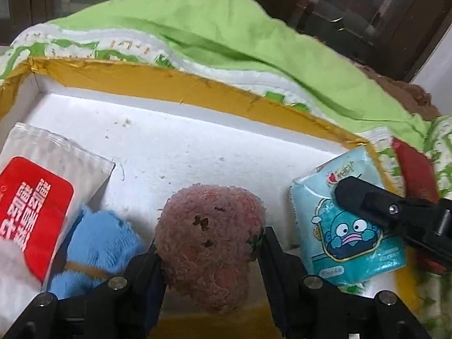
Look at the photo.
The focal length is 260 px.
To pick up the pink plush toy, how wide is it across, in inches? Format: JSON
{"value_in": 1.6}

Where along the depth axis is the red label, counting from the camera, in inches? Format: JSON
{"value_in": 3.6}

